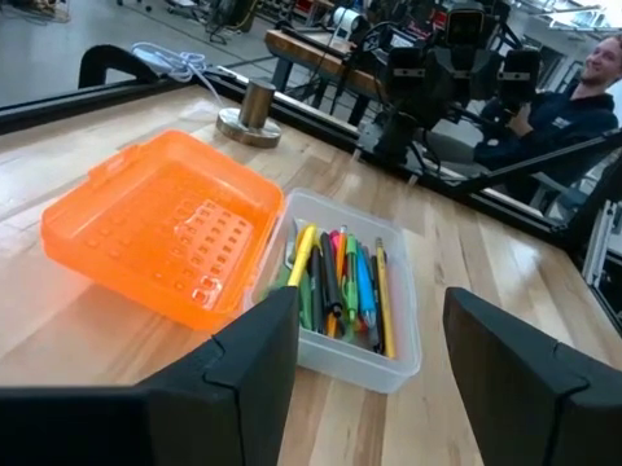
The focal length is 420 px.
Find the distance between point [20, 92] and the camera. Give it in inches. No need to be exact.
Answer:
92in
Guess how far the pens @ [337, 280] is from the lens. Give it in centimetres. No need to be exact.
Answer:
36cm
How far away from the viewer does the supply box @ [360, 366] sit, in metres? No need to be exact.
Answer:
0.28m
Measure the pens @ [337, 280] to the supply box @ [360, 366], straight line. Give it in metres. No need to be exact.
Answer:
0.09m
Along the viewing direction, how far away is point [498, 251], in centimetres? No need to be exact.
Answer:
61cm
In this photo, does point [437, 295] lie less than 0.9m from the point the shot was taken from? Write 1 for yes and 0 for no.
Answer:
1
